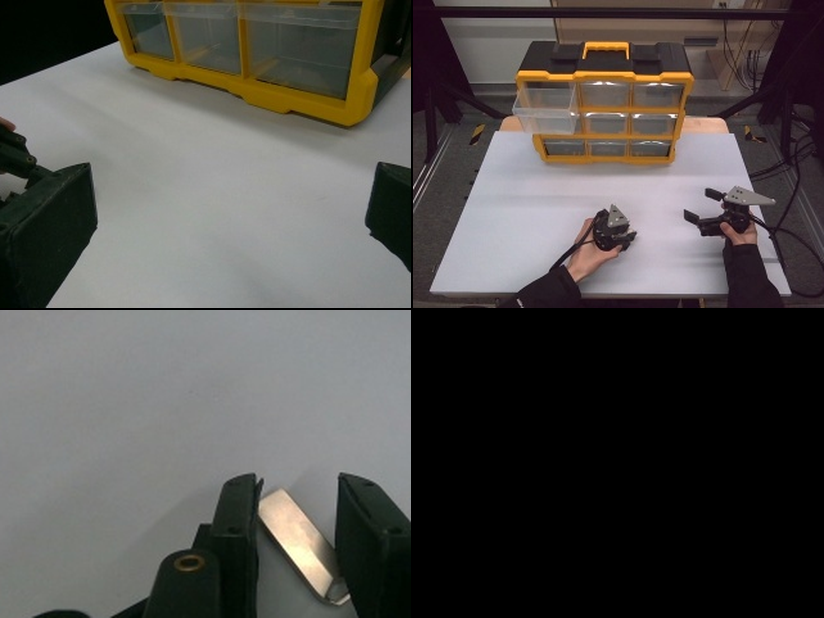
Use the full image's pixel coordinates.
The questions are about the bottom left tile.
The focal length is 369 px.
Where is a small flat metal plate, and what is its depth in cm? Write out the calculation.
Location: (303, 542)
Edge pixels: (265, 496), (347, 599)
Size in pixels = sqrt((347 - 265)^2 + (599 - 496)^2) = 132 px
Physical size ≈ 3.9 cm
Distance from the camera = focal length * physical size / size in pixels = 369 * 3.9 / 132 = 10.9 cm
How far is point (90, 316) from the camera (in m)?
0.155
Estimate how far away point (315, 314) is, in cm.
16.3
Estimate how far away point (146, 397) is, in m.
0.135
